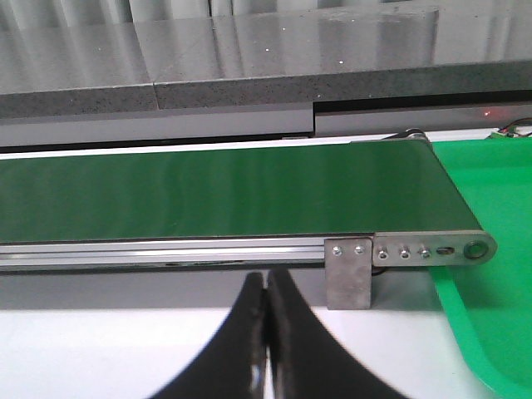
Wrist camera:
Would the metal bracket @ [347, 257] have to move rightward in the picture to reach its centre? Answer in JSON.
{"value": "no"}

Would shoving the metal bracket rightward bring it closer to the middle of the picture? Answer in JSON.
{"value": "no"}

